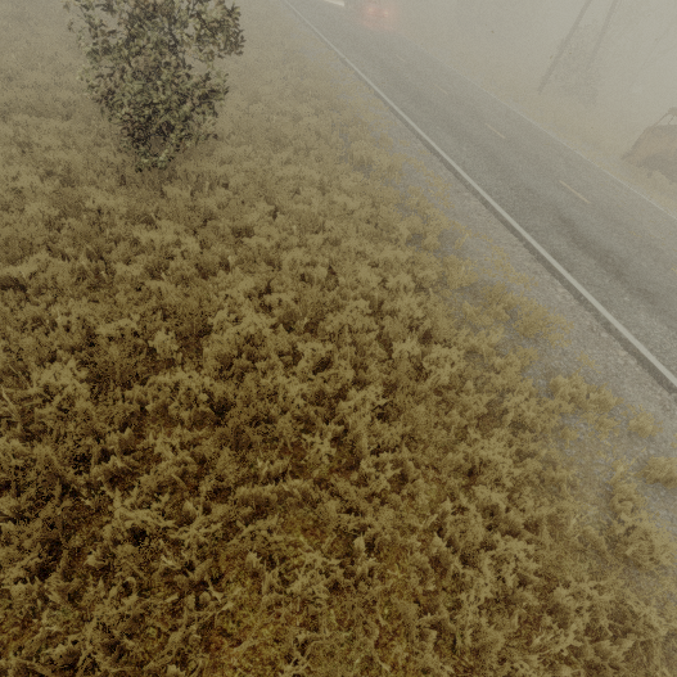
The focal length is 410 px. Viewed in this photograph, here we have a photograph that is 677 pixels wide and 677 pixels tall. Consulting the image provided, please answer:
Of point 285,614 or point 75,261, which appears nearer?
point 285,614

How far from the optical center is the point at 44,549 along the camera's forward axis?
4382mm

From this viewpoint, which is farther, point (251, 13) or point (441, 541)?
point (251, 13)

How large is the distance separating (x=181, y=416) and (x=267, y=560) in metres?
2.17

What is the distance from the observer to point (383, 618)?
438 cm

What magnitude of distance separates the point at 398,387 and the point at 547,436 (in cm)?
245

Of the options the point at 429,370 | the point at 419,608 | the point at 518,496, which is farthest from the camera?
the point at 429,370

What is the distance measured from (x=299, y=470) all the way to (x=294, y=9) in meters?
32.6

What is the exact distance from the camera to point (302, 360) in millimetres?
6270

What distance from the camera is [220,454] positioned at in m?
5.03

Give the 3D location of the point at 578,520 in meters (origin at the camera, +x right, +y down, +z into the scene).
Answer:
(3.30, 2.50, 5.37)

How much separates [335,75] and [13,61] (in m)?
11.7

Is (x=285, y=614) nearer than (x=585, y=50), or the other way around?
(x=285, y=614)

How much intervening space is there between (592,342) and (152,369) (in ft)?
26.7

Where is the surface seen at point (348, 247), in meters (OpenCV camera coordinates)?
(0.26, -2.03, 9.24)

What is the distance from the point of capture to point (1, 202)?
8171mm

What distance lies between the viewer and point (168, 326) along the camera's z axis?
260 inches

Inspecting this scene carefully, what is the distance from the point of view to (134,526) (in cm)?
435

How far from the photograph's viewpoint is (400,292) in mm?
8067

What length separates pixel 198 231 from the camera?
27.0ft

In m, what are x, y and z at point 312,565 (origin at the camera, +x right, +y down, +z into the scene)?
(-0.27, 2.53, 4.55)

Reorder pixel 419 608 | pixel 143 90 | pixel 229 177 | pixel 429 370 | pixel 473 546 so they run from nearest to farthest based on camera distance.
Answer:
pixel 419 608 → pixel 473 546 → pixel 429 370 → pixel 143 90 → pixel 229 177

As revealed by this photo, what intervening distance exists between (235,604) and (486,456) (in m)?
3.49
